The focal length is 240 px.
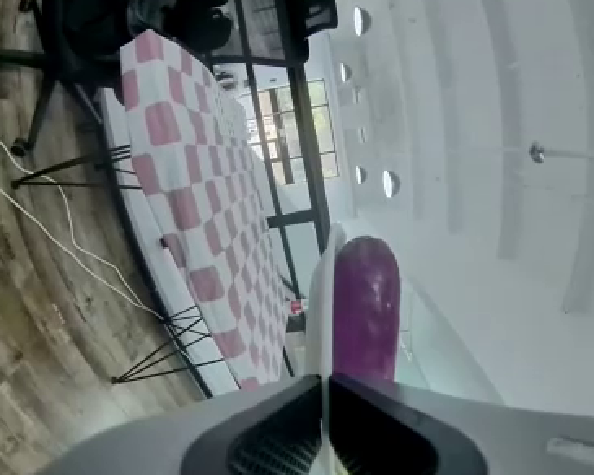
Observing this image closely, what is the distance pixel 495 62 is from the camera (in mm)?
2574

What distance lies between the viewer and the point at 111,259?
109.0 centimetres

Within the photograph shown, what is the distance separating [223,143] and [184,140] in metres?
0.263

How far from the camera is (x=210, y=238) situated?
587 mm

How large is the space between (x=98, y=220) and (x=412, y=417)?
1.432m

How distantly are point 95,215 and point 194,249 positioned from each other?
916 mm

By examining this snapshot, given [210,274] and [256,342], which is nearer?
[210,274]

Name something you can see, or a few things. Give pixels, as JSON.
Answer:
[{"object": "plate", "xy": [321, 308]}, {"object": "eggplant", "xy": [366, 308]}]

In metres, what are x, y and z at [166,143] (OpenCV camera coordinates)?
(-0.273, -0.199, 0.475)

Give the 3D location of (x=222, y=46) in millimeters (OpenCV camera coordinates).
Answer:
(-296, -748, 824)

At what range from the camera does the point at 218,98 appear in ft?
2.501

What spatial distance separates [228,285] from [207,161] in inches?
13.16

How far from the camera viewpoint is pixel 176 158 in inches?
19.26

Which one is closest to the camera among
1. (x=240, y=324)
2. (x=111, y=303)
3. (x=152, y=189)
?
(x=152, y=189)

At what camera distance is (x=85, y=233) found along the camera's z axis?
963mm

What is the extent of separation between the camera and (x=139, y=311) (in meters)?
1.195

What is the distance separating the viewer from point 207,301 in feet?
1.907

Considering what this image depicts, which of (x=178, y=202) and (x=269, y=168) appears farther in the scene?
(x=269, y=168)
